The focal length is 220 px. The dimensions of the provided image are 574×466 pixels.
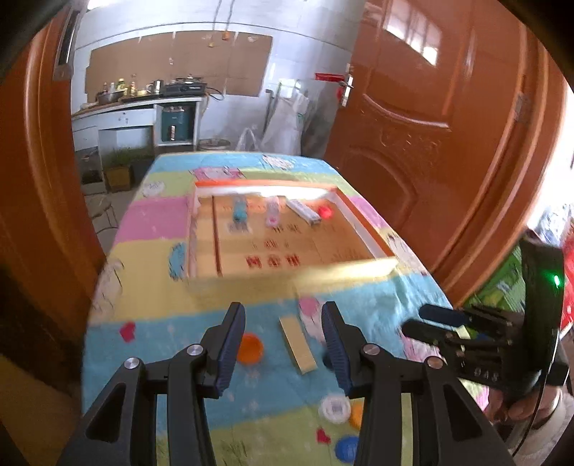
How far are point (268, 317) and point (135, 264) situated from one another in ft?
0.611

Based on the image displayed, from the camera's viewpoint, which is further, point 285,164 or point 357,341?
point 285,164

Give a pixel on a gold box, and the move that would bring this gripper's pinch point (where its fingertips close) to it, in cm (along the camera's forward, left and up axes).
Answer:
(297, 345), offset (7.3, -1.2, -5.8)

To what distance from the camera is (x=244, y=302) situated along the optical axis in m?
0.245

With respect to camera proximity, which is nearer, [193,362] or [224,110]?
[193,362]

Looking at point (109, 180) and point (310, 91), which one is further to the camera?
point (310, 91)

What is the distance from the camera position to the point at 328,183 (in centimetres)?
55.9

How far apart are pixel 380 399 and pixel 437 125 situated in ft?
2.495

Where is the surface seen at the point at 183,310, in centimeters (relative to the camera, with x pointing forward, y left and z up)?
(21.8, 11.1, -6.6)

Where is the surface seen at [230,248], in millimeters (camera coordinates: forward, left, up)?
(298, 75, 3)

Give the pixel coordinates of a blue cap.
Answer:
[348, 447]

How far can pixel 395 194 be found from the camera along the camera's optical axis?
0.714 metres

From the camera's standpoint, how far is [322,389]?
0.186 m

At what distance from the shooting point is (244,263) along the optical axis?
28.7cm

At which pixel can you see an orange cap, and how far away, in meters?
(250,347), 0.199 meters

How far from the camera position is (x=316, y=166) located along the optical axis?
64.5 cm

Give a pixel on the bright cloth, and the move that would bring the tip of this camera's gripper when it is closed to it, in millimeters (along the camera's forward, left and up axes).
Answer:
[150, 222], offset (177, 217, 81)

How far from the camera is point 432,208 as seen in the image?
57.2cm

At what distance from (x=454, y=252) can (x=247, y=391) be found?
0.683 m

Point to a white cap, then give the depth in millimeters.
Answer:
(334, 410), 160 millimeters

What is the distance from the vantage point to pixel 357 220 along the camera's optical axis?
40.2 centimetres

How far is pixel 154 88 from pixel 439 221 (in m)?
2.177
